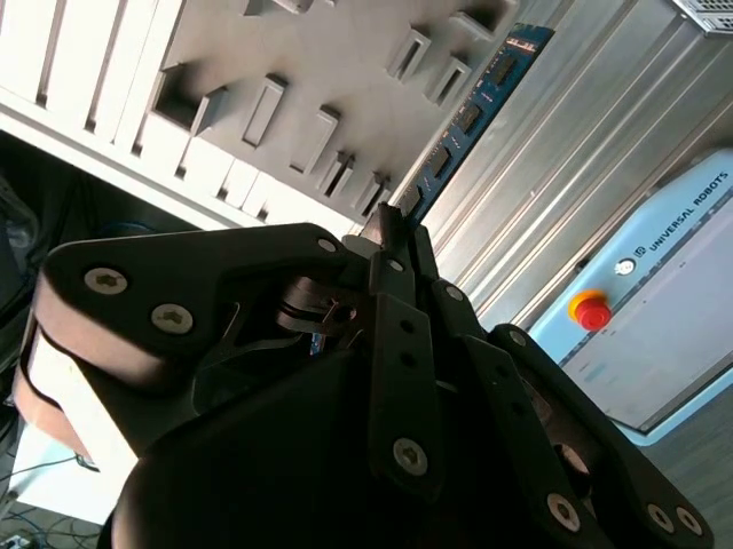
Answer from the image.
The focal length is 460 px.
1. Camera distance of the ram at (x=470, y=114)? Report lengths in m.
approx. 0.155 meters
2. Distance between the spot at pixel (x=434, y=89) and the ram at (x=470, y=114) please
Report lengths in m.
approx. 0.200 meters
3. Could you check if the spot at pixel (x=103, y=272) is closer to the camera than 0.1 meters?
yes
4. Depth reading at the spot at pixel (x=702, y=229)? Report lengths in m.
approx. 0.385 meters
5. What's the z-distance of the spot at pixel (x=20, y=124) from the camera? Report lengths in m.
approx. 0.376 meters
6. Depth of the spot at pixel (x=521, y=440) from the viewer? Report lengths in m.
approx. 0.081 meters
